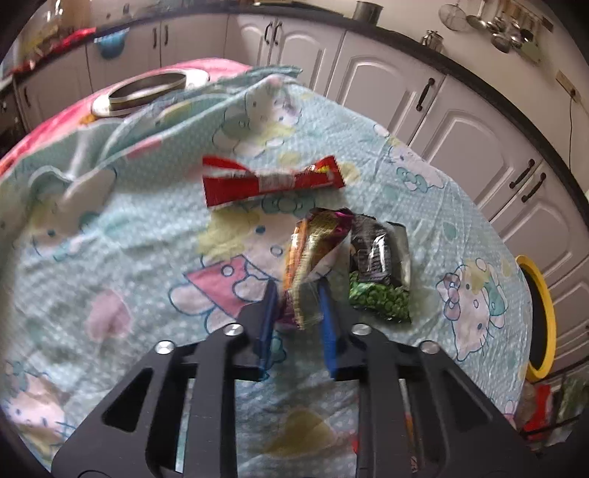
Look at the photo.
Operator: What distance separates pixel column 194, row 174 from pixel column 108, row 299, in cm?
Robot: 11.6 cm
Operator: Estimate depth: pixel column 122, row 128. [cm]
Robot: 15.5 cm
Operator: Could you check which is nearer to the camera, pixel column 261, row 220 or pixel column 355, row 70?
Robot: pixel column 261, row 220
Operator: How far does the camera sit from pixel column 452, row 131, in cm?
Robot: 53.0 cm
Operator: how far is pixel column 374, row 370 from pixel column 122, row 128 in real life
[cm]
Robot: 25.8 cm
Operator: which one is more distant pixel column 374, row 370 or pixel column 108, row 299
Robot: pixel column 108, row 299
